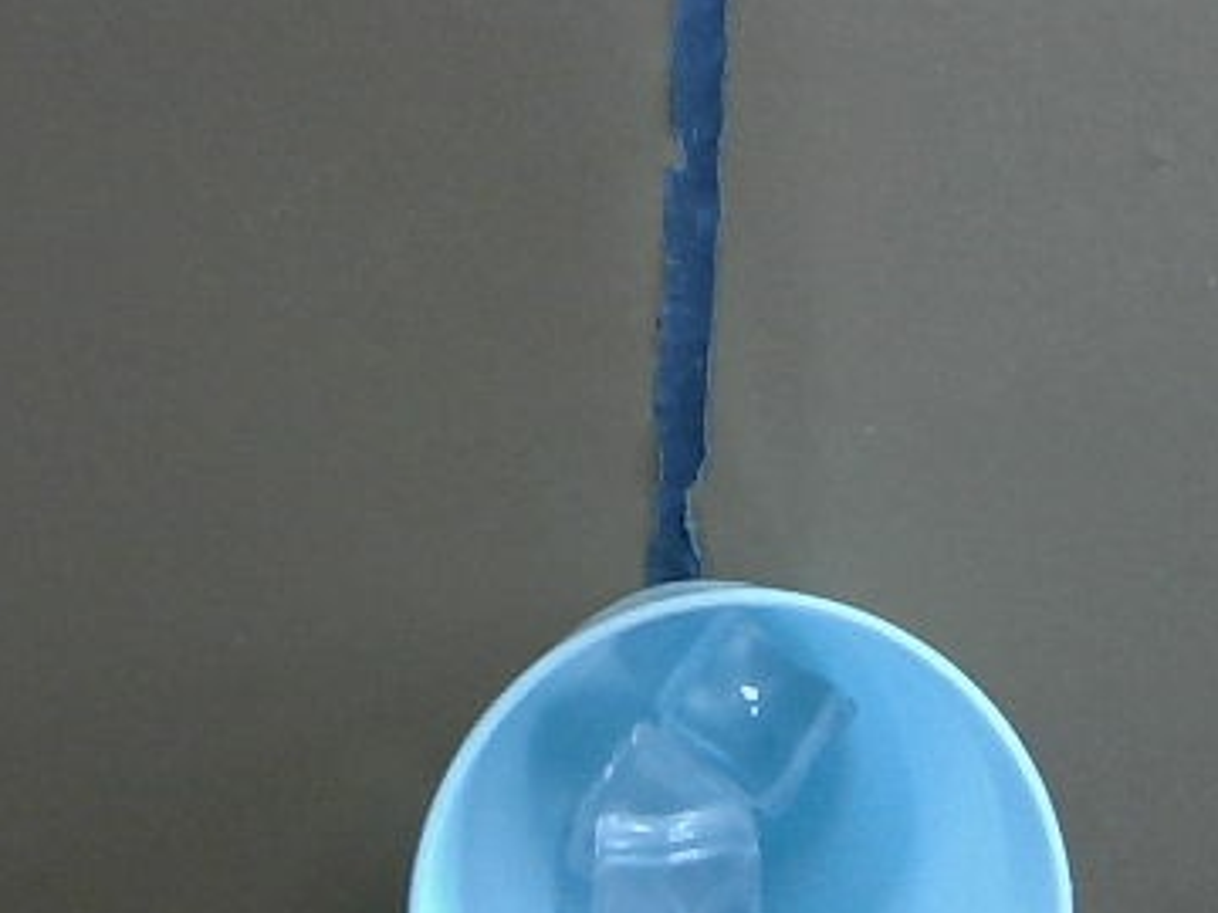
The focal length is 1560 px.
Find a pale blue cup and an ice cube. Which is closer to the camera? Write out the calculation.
Pale blue cup: at (918, 891), depth ≈ 22.2 cm
Ice cube: at (746, 705), depth ≈ 25.3 cm
Compare the depths: 22.2 < 25.3
Closer to the camera: pale blue cup
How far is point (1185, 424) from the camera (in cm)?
26.6
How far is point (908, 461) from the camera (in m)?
0.265
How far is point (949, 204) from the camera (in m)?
0.267
